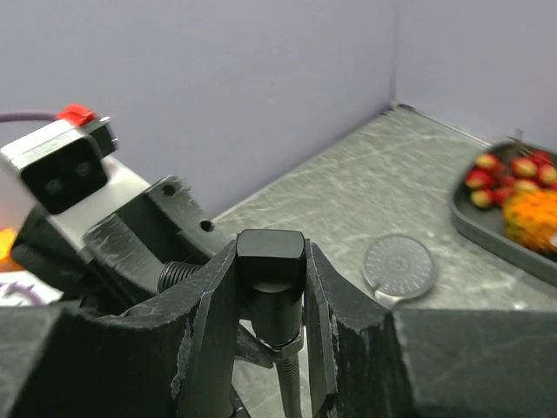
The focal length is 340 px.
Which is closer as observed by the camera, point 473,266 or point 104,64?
point 104,64

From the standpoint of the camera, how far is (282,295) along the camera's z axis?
12.4cm

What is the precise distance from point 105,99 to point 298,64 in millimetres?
377

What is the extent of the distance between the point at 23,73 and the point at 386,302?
633 millimetres

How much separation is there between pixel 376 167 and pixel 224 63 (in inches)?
15.70

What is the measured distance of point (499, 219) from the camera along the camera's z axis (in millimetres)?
624

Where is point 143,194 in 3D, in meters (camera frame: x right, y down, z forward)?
(-0.088, -0.008, 0.212)

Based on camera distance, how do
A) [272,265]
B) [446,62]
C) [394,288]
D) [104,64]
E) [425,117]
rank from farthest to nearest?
[425,117]
[446,62]
[394,288]
[104,64]
[272,265]

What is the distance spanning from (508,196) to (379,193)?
23.5 cm

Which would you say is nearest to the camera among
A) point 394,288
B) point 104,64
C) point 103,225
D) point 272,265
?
point 272,265

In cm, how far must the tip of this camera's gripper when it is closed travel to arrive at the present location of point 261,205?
61.5

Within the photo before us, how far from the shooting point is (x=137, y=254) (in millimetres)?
191

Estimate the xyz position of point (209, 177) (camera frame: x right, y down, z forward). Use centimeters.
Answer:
(-16.1, -6.4, 72.9)

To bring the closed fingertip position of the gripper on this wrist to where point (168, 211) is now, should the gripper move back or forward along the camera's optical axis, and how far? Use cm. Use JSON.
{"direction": "forward", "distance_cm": 5.9}

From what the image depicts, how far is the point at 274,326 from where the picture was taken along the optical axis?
13.9 centimetres

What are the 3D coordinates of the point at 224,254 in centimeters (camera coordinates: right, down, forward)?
(-2.2, 1.7, 12.3)

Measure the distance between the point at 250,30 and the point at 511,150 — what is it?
0.55m

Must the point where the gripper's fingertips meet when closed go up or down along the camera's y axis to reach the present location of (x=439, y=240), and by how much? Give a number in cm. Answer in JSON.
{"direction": "down", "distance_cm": 4.3}

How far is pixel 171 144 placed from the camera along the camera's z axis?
63.9 cm

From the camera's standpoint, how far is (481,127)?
30.71 inches

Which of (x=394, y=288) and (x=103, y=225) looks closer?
(x=103, y=225)

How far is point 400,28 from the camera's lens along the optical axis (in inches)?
31.64

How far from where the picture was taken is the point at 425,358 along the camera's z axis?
30mm

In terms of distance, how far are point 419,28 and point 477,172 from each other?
364 millimetres

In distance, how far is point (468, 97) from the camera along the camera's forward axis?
766 mm

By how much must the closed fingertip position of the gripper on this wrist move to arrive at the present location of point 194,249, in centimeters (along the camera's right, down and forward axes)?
(-4.8, 0.7, 5.4)

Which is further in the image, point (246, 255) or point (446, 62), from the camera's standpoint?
point (446, 62)
